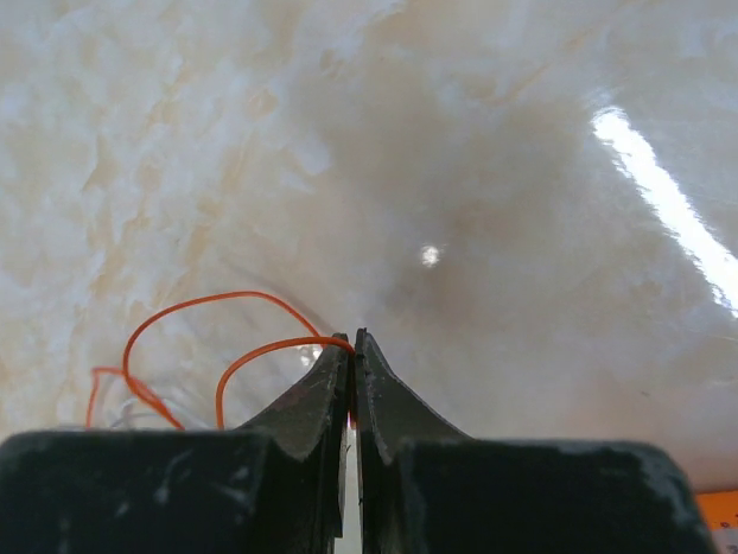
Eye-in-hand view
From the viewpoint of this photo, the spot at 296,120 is 16 centimeters away.
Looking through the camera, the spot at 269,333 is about 19 centimeters away.
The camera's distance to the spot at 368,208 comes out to 16 centimeters.
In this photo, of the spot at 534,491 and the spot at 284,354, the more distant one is the spot at 284,354.
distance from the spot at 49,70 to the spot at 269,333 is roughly 15 centimeters
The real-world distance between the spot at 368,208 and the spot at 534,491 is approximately 14 centimeters.
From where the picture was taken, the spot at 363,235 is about 16 centimeters away.
